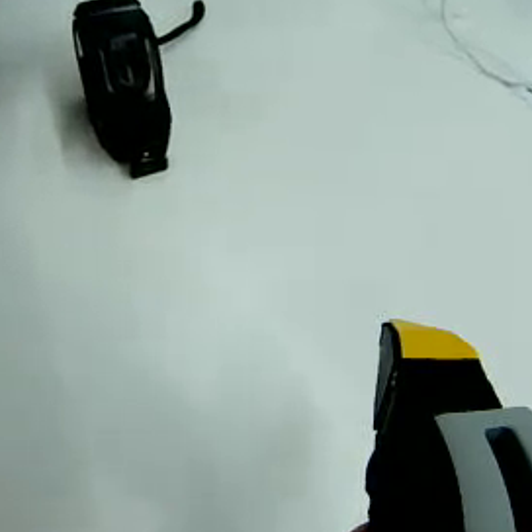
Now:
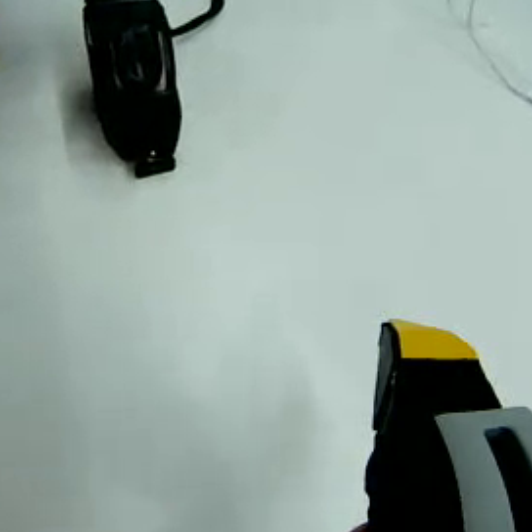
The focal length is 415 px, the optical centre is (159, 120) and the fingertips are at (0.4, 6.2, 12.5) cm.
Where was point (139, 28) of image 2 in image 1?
[127, 36]
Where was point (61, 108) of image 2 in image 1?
[54, 117]
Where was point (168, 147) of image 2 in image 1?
[160, 148]
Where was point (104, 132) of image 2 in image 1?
[98, 135]
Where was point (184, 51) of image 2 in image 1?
[170, 58]
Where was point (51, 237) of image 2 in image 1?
[51, 238]
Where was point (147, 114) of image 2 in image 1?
[138, 117]
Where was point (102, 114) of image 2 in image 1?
[95, 119]
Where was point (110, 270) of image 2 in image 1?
[110, 266]
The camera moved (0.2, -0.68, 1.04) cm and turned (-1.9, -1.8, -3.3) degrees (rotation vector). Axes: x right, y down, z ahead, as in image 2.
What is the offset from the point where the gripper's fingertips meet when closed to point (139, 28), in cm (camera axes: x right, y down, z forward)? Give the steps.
In image 1: (127, 36)
Lens distortion: small
Without the rotation = (127, 36) rotated by (1.9, 1.8, 3.3) degrees = (145, 20)
Disparity in y = 20 - 28 = -8 px, too small to triangulate
Estimated depth ~ 21.3 cm
Right of the camera = (x - centre x) * depth / focal length = (139 - 159) * 21.3 / 415 = -1.0 cm
Down from the camera = (y - centre y) * depth / focal length = (28 - 120) * 21.3 / 415 = -4.7 cm
From the fingertips = (right, down, depth) - fingertips = (-1.0, -4.7, 21.3) - (0.4, 6.2, 12.5) = (-1.4, -10.9, 8.8) cm
Between the fingers? no
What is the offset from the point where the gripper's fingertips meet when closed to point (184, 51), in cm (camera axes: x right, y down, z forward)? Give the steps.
In image 1: (170, 58)
Lens distortion: small
Without the rotation = (170, 58) rotated by (1.9, 1.8, 3.3) degrees = (187, 45)
Disparity in y = 45 - 51 = -6 px, too small to triangulate
Estimated depth ~ 32.9 cm
Right of the camera = (x - centre x) * depth / focal length = (184 - 159) * 32.9 / 415 = 2.0 cm
Down from the camera = (y - centre y) * depth / focal length = (51 - 120) * 32.9 / 415 = -5.5 cm
From the fingertips = (right, down, depth) - fingertips = (2.0, -5.5, 32.9) - (0.4, 6.2, 12.5) = (1.6, -11.7, 20.4) cm
Between the fingers? no
